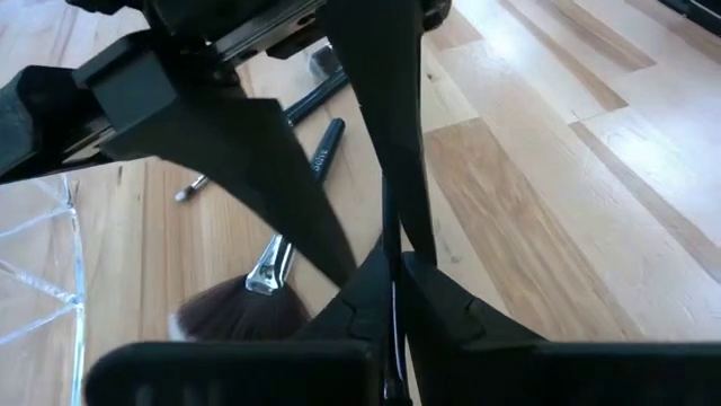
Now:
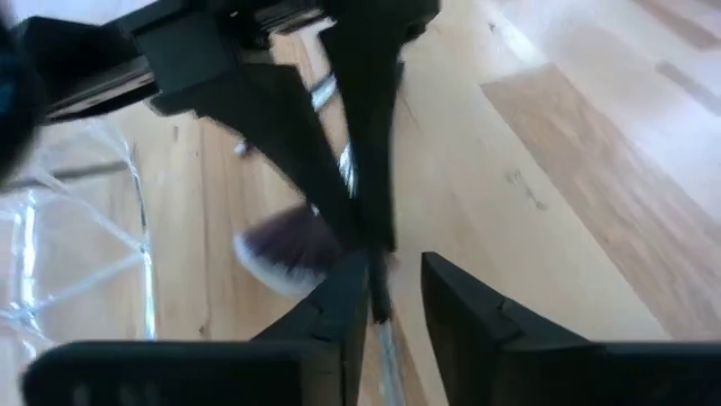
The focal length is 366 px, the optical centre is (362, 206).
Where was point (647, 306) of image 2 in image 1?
hidden
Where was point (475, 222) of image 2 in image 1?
hidden
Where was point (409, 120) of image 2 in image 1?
[344, 171]
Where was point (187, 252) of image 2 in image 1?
[121, 303]
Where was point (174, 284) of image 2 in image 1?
[105, 337]
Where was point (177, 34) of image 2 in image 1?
moved
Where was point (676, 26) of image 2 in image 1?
[590, 86]
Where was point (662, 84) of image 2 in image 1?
[574, 142]
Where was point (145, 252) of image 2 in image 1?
[79, 302]
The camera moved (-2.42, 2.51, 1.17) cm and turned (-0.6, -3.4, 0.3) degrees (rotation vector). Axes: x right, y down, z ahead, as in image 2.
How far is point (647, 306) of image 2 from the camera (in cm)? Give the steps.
In image 1: hidden, so can't triangulate
Depth by eye ~ 13.5 cm
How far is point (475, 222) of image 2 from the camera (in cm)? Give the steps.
In image 1: hidden, so can't triangulate
Depth by eye ~ 16.3 cm
